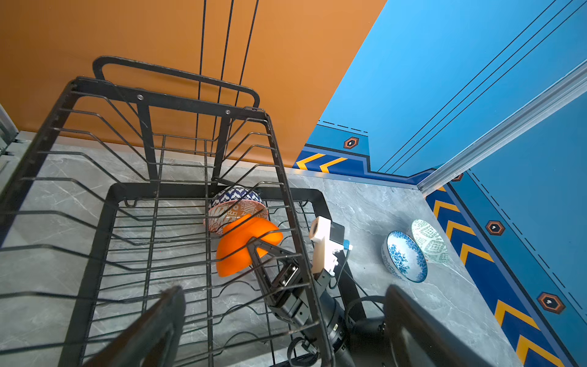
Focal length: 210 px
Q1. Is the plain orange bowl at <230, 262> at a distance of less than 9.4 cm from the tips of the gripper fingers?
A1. no

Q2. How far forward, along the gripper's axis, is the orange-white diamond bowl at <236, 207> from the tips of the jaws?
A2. 0.235 m ahead.

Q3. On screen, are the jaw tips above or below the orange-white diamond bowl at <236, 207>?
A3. The jaw tips appear below the orange-white diamond bowl at <236, 207> in the 2D image.

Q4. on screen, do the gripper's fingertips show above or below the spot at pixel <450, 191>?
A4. The gripper's fingertips appear below the spot at pixel <450, 191> in the image.

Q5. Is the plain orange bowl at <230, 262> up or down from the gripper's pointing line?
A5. You'd move down.

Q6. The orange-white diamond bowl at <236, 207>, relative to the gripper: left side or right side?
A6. Hmm, left.

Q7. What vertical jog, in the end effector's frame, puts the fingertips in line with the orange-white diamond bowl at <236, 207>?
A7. Shift 0.108 m down.

